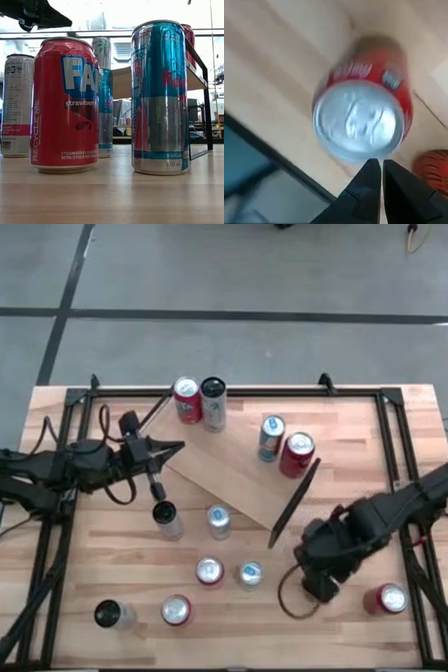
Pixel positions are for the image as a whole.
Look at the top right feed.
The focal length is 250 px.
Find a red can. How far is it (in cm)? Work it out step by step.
Position in the image: (362, 109)
Edges: (312, 106), (410, 93)
Apparent size = sqrt((410 - 312)^2 + (106 - 93)^2) = 99 px
Actual size ≈ 5.9 cm
Depth = focal length * actual size / apparent size = 250 * 5.9 / 99 = 14.9 cm
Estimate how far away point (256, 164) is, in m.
0.335
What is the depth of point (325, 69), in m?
0.258
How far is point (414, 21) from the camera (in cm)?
22.4
